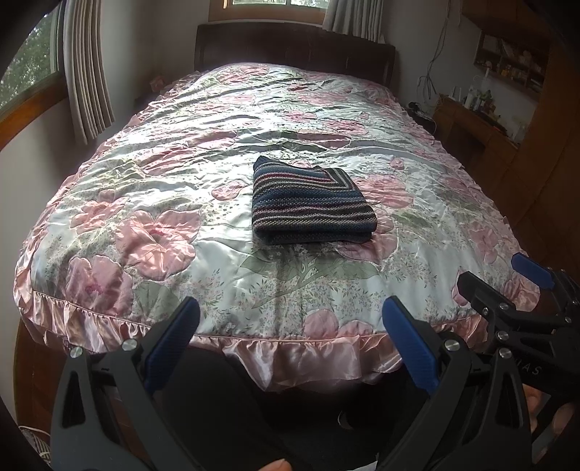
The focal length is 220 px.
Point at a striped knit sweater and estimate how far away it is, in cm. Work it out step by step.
Location: (297, 205)
Edge pixels: (252, 200), (365, 200)
Size in the image = 365 - 252 = 113 px
Actual size ~ 26.4 cm
Distance = focal length * actual size / size in the image = 220 * 26.4 / 113 = 51.4 cm
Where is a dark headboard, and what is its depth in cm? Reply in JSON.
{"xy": [303, 46], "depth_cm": 134.5}
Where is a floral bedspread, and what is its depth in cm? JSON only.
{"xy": [149, 226], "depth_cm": 40.9}
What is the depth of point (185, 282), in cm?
36.6
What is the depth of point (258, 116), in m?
0.887
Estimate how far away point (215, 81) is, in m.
1.128
